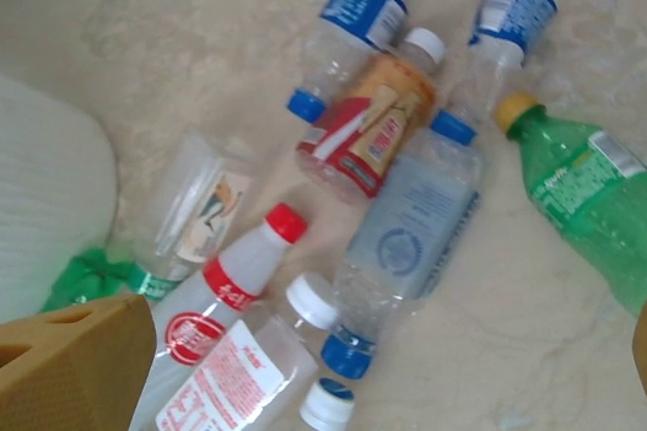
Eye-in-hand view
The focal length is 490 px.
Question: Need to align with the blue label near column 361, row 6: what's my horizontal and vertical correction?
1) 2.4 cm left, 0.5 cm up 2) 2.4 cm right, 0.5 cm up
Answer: 1)

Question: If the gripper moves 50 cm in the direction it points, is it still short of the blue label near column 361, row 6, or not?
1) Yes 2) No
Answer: 2)

